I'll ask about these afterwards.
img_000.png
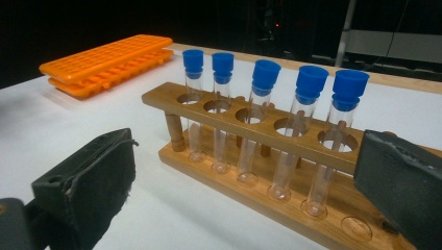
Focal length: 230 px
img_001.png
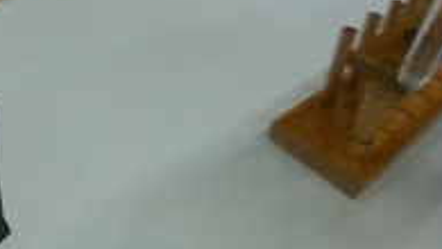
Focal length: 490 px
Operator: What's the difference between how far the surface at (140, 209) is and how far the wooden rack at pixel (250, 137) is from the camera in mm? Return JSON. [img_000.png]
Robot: {"estimate_mm": 52}
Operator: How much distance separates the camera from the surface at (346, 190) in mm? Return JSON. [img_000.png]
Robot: {"estimate_mm": 189}
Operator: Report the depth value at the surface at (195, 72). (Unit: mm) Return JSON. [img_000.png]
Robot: {"estimate_mm": 176}
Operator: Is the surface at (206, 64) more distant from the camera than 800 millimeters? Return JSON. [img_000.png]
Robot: {"estimate": false}
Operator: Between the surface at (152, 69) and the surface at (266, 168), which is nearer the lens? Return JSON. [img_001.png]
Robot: {"estimate": "surface at (266, 168)"}
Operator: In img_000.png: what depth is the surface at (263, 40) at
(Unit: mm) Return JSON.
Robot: {"estimate_mm": 1798}
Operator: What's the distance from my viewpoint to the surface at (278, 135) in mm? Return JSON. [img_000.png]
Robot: {"estimate_mm": 146}
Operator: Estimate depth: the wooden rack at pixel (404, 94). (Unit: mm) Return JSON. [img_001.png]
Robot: {"estimate_mm": 247}
